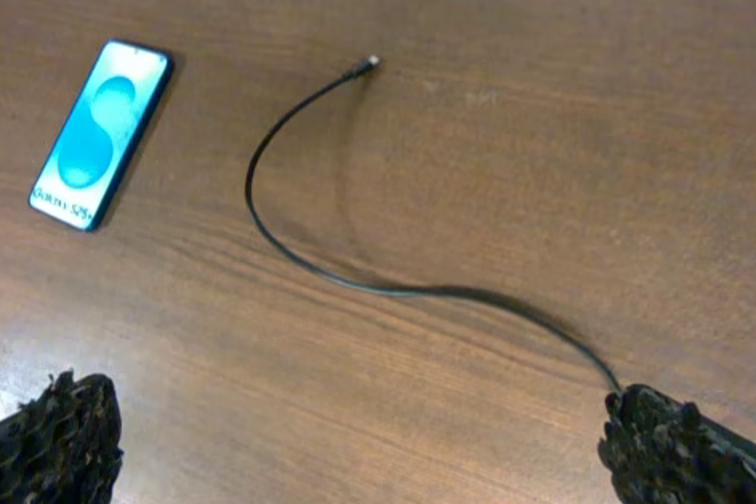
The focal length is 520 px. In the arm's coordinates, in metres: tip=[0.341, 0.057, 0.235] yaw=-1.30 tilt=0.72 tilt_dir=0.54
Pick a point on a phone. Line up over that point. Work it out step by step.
Phone: at (117, 98)
Spot straight below the gripper: (461, 372)
Gap right in the picture ≈ -0.276 m
Gap up in the picture ≈ 0.216 m
Picture right, in the arm's axes = (cos(yaw), sin(yaw)) = (cos(-1.30), sin(-1.30)) = (0.267, -0.964)
Picture up, in the arm's axes = (-sin(yaw), cos(yaw)) = (0.964, 0.267)
Move = gap right × picture right + gap up × picture up = -0.276 × (0.267, -0.964) + 0.216 × (0.964, 0.267) = (0.135, 0.324) m
Target = tip + move = (0.341, 0.057) + (0.135, 0.324) = (0.476, 0.381) m
Distance to move = √(0.135² + 0.324²) = 0.351 m
Lined up to begin with (within 0.02 m)? 0.351 ≥ 0.02, so no
